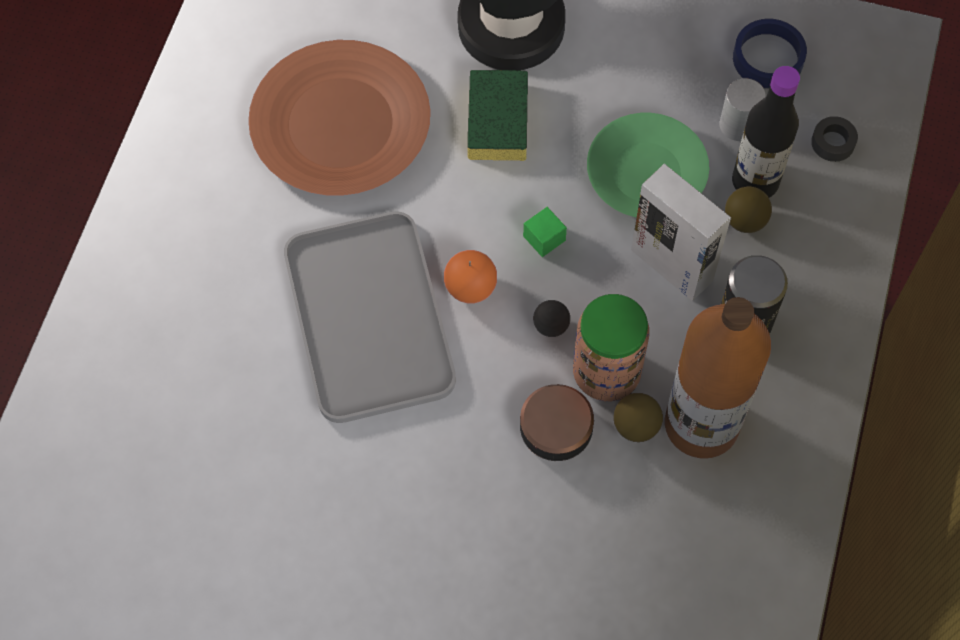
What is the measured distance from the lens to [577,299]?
1.915 meters

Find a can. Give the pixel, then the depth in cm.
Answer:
(556, 422), 181.2 cm

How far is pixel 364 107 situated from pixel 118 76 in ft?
4.139

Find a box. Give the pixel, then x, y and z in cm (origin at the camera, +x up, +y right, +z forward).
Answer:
(679, 232), at (10.0, 22.8, 180.6)

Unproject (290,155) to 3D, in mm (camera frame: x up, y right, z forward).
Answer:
(207, -238, 1993)

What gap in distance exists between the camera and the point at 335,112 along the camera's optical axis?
2024mm

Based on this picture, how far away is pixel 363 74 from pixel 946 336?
875 mm

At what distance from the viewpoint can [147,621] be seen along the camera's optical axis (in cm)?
175.7

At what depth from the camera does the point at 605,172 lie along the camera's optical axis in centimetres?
197.7

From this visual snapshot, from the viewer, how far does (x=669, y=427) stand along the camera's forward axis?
1.819 metres

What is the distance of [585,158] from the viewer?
199.6 centimetres

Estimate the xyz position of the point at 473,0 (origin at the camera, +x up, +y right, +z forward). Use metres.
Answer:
(0.415, -0.008, 2.056)

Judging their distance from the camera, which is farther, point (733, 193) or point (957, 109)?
point (957, 109)

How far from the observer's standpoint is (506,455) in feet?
6.014

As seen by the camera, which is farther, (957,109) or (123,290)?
(957,109)

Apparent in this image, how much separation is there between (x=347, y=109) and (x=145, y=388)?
1.456 feet

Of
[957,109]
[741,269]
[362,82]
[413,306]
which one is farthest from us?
[957,109]

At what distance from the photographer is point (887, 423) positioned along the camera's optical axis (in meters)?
2.536

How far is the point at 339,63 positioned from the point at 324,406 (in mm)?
472
